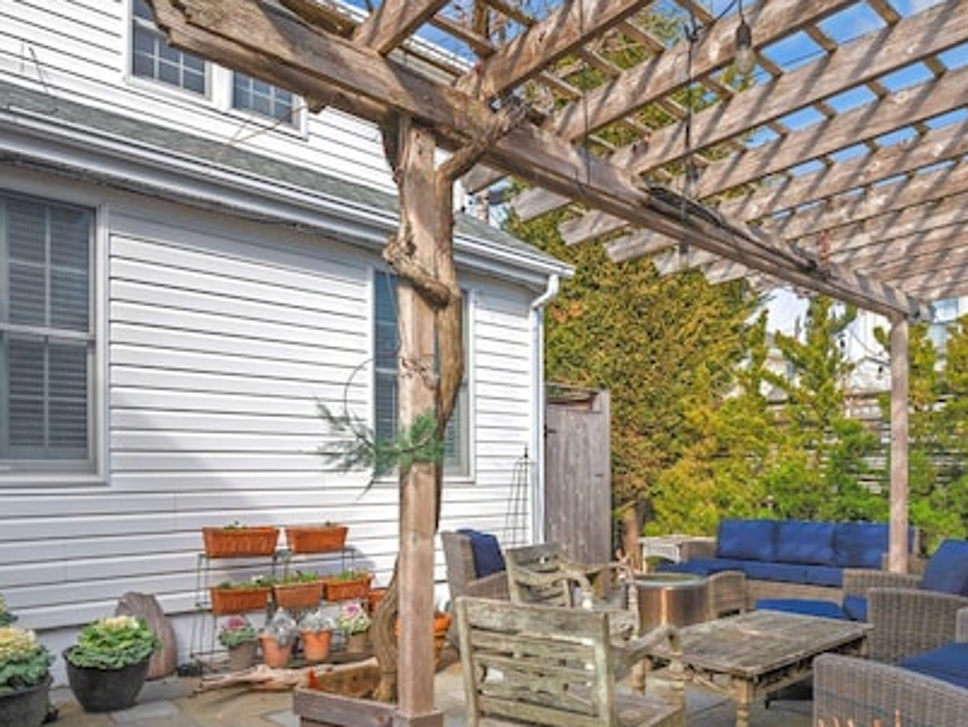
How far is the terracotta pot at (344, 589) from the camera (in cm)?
580.1
